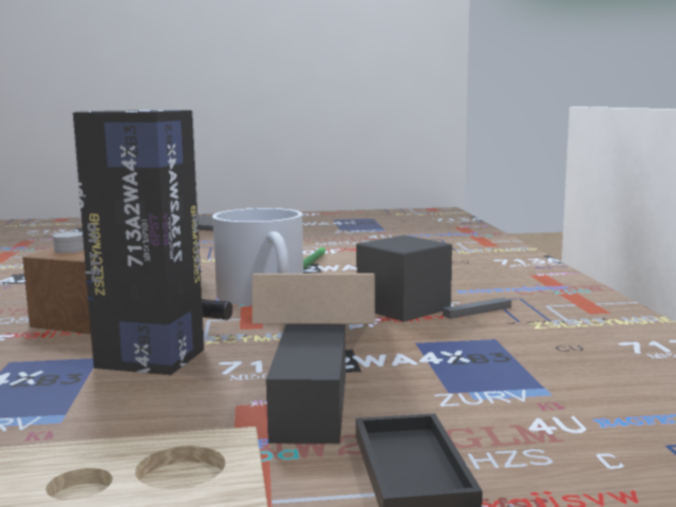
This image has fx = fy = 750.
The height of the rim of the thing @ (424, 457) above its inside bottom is 8 mm.
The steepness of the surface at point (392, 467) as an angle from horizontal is 0 deg.
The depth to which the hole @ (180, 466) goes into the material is 9 mm.
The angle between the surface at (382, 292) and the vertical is 0 deg.
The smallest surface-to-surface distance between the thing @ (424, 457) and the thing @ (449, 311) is 225 mm.
